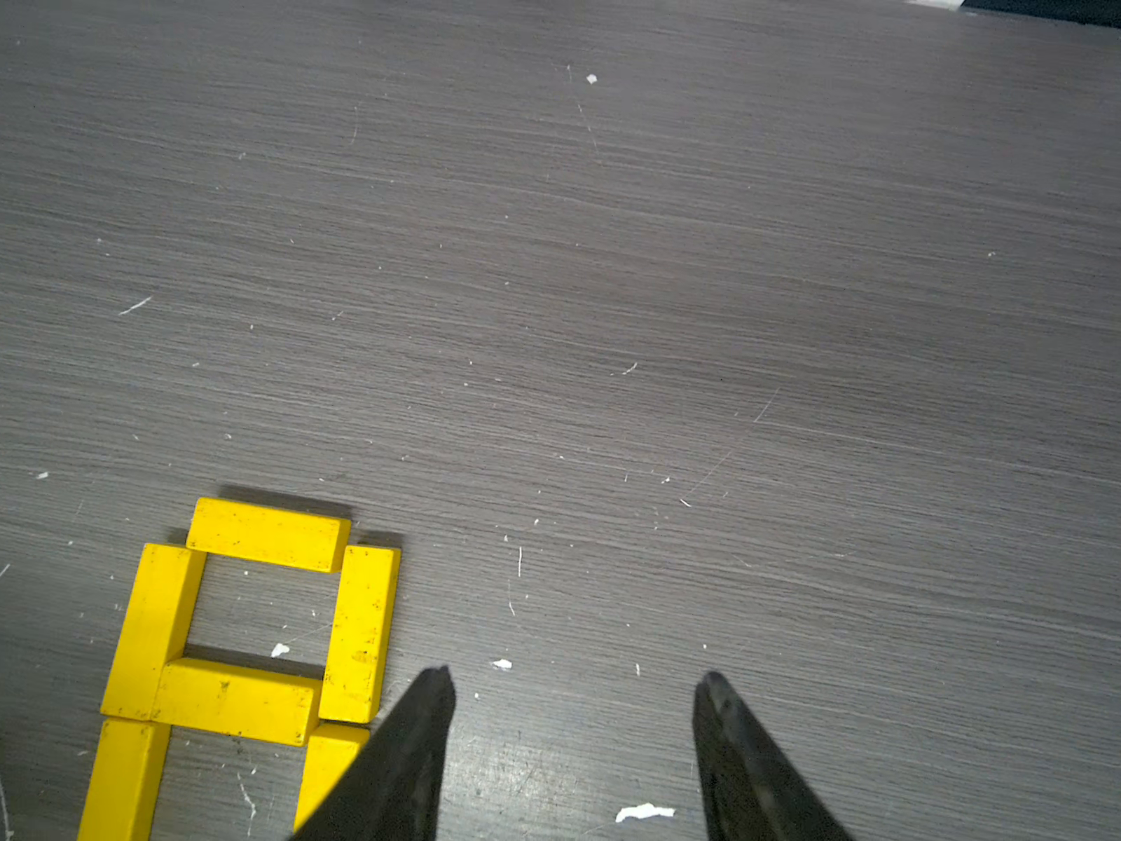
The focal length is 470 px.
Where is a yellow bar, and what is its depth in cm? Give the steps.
Position in the image: (355, 661)
Endpoints: (332, 630), (388, 638)
Size in pixels = sqrt((388 - 332)^2 + (638 - 630)^2) = 57 px
Actual size: about 3.3 cm
Distance = focal length * actual size / size in pixels = 470 * 3.3 / 57 = 27.2 cm
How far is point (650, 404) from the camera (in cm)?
31.0
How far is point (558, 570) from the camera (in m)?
0.293
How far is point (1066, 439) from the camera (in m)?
0.301
